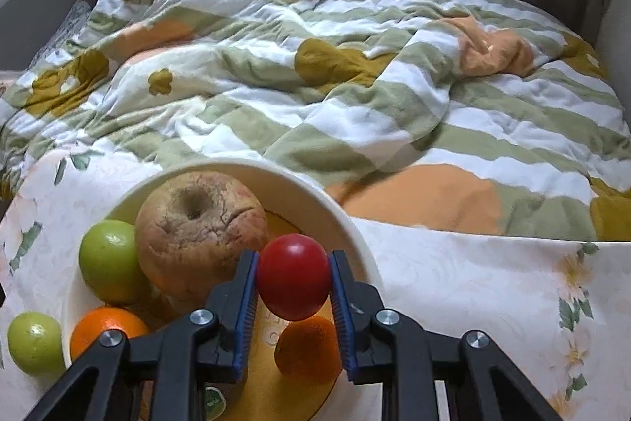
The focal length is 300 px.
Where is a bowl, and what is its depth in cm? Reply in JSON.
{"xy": [297, 208], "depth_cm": 17.6}
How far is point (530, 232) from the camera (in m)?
0.277
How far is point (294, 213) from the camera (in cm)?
17.8
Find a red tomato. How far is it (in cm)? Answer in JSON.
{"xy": [294, 274], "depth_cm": 10.0}
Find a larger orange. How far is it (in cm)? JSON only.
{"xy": [103, 319], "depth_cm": 12.8}
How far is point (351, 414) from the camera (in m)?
0.103
